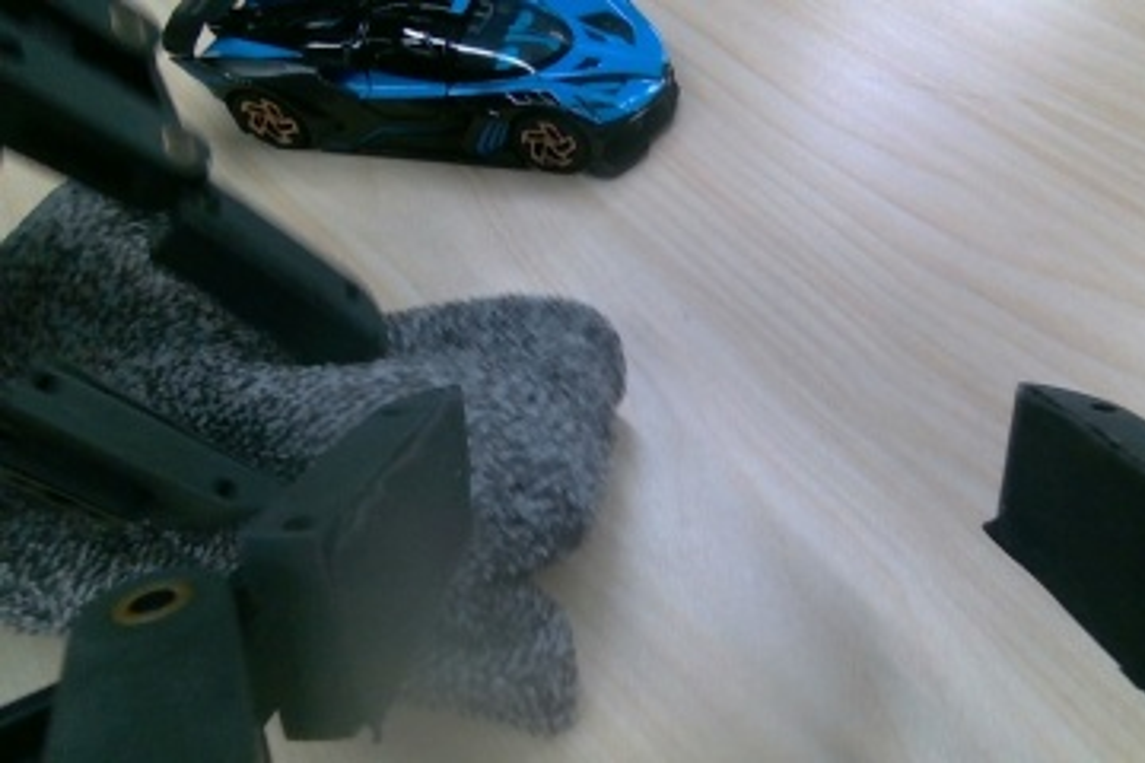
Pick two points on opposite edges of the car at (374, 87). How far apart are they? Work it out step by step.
Real size ≈ 14.2 cm
Edges: (208, 87), (679, 87)
Size in pixels = 679 - 208 = 471 px
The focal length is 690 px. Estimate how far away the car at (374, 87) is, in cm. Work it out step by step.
Depth = focal length * real size / size in pixels = 690 * 14.2 / 471 = 20.8 cm
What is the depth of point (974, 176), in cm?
21.0
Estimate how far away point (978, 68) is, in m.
0.237
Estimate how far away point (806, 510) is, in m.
0.157
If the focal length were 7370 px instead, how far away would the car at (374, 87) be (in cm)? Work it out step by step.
Depth = focal length * real size / size in pixels = 7370 * 14.2 / 471 = 222.2 cm
